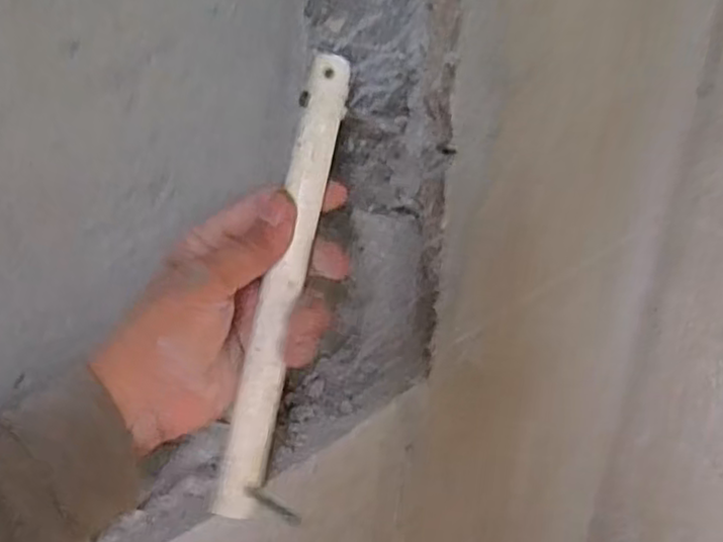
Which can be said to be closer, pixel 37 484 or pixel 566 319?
pixel 37 484

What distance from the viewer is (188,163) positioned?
0.394 m

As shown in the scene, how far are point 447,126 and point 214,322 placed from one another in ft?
0.547

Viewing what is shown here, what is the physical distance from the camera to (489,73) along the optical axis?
0.403m

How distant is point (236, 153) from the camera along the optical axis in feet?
1.360

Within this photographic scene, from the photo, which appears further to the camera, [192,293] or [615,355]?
[615,355]

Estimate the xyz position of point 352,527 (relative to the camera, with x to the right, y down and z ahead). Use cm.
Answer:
(-0.6, 16.6, 47.4)

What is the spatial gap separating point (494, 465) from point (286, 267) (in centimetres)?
33.5

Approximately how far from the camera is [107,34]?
1.103 ft

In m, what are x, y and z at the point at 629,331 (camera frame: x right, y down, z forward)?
(0.261, 0.059, 0.711)

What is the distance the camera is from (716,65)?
60.5 centimetres

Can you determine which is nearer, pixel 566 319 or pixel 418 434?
pixel 418 434

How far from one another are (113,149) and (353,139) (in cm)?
15.7

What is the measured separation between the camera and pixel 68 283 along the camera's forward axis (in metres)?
0.367

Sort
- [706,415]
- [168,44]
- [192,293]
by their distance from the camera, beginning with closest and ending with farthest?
[192,293] → [168,44] → [706,415]

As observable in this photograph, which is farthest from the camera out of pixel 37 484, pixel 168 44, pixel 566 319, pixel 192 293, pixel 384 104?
pixel 566 319

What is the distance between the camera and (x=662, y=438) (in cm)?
75.9

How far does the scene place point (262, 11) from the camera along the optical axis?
395 mm

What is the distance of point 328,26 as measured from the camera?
42.5 cm

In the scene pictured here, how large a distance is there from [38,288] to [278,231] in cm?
12.1

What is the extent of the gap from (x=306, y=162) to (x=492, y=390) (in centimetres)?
27.6

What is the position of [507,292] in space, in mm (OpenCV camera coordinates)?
(103, 15, 516)

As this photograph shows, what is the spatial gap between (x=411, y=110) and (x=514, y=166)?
0.076m
